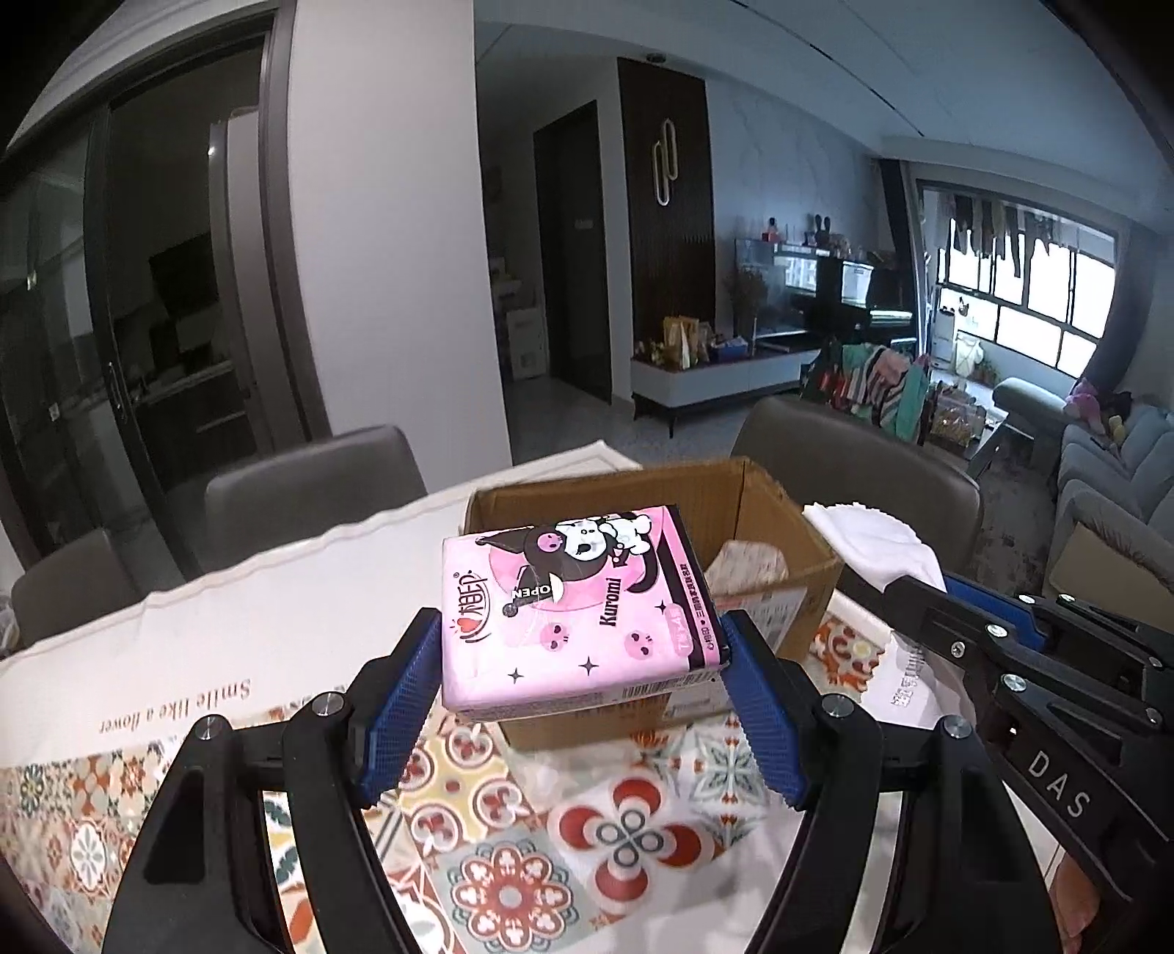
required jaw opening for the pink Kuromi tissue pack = 2.7 inches
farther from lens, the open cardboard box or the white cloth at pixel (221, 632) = The white cloth
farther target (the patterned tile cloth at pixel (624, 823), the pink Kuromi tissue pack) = The patterned tile cloth
